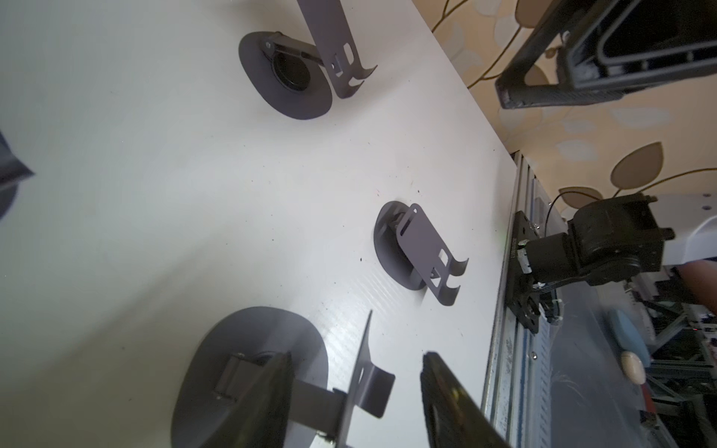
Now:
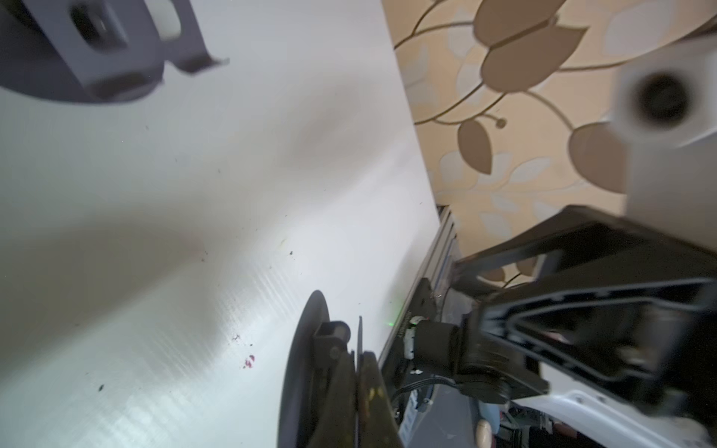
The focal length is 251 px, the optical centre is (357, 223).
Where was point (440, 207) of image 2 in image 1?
[512, 154]
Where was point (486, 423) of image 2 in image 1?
[632, 354]
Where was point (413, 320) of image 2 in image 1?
[521, 243]
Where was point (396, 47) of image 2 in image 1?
[433, 31]
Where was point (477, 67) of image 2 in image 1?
[511, 15]
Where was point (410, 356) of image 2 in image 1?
[528, 270]
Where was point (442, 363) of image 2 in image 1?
[562, 265]
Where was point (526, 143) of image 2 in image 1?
hidden
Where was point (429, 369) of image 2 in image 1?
[551, 277]
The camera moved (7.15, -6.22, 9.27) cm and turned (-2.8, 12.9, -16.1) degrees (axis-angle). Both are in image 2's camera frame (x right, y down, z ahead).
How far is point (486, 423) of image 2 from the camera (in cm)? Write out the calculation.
Match in image 1: (632, 354)
Lens distortion: small, but non-square pixels can throw off triangulation
Depth by eye ≈ 58.0 cm
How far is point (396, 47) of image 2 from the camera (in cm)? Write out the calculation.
Match in image 1: (433, 31)
Lens distortion: small, but non-square pixels can throw off triangulation
Depth by eye ≈ 47.9 cm
